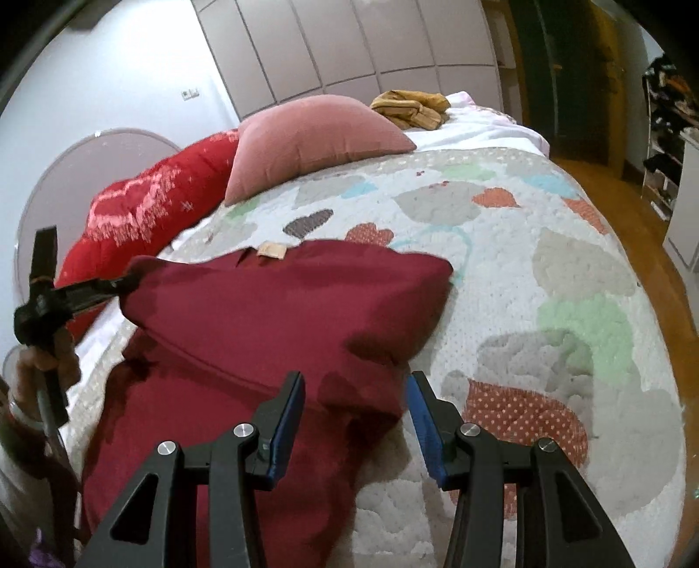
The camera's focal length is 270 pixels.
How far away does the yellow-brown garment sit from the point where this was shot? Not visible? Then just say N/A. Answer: 606 mm
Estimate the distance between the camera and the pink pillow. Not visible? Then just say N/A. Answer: 463 mm
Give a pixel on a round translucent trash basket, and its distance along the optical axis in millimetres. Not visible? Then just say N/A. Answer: N/A
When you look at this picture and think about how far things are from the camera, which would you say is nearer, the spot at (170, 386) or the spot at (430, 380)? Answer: the spot at (430, 380)
